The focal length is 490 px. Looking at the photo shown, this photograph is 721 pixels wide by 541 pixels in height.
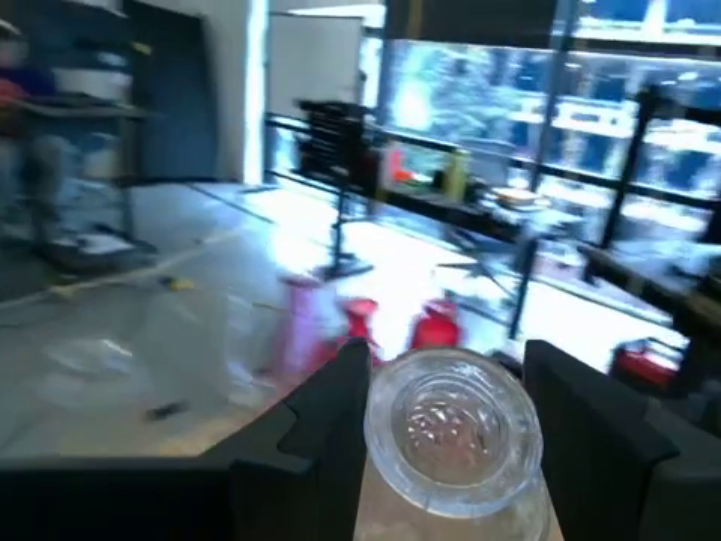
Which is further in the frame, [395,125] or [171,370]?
[395,125]

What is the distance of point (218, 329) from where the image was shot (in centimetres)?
275.0

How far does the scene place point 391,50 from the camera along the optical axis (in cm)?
392.4

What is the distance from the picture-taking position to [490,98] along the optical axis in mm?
3565

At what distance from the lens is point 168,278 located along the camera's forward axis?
3.312 metres

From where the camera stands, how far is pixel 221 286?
326.6 cm

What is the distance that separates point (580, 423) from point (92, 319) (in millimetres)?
3025

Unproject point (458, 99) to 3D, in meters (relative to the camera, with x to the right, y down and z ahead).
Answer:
(0.763, -1.316, 3.710)

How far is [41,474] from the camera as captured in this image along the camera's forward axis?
3.7 cm

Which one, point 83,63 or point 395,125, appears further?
point 395,125

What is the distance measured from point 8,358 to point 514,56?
3465 millimetres

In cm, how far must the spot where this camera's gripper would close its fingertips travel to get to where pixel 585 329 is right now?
294.9

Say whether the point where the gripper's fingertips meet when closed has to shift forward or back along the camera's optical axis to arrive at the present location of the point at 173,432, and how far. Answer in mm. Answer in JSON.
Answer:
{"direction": "forward", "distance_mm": 1855}

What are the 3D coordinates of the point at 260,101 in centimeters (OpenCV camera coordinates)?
(-97.0, -165.8, 487.3)

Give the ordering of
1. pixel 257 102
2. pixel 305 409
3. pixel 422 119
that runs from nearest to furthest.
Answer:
pixel 305 409
pixel 422 119
pixel 257 102

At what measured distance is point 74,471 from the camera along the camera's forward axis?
36 mm

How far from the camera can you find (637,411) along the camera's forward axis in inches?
2.67

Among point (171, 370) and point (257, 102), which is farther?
point (257, 102)

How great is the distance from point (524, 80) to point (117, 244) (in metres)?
3.102

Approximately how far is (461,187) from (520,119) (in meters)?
1.314

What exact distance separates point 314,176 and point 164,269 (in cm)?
131.1

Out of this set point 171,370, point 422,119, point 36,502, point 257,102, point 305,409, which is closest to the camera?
point 36,502

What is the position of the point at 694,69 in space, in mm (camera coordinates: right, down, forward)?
(2034, -1224, 2787)

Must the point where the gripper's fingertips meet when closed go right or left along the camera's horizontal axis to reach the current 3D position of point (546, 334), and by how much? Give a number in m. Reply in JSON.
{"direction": "right", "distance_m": 1.035}

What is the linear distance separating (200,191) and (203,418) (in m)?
3.674

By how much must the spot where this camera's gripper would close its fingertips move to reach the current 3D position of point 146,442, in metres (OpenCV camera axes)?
(-0.826, 0.632, 1.787)

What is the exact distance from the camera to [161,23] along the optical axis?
436.8cm
